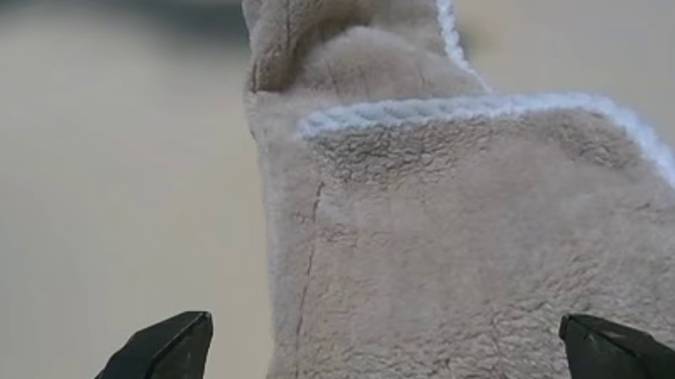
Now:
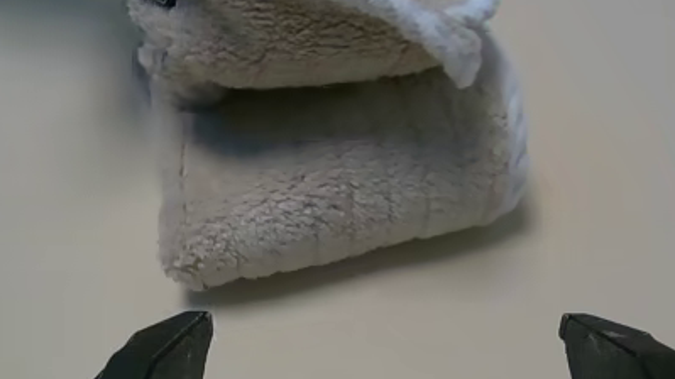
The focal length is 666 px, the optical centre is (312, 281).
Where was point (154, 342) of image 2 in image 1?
on the gripper
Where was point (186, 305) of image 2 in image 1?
out of view
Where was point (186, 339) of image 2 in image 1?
on the gripper
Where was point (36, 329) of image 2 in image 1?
out of view
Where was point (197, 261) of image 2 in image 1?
out of view
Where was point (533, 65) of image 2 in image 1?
out of view
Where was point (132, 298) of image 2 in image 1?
out of view
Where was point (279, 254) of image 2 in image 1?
out of view
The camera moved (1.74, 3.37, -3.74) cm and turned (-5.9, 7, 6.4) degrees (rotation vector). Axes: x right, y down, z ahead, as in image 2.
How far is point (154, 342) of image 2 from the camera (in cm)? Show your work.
Same point in image 1: it moves with the camera, so can't triangulate
Estimated depth ≈ 10.4 cm
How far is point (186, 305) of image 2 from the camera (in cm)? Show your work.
Same point in image 1: out of view, so can't triangulate
Estimated depth ≈ 22.5 cm
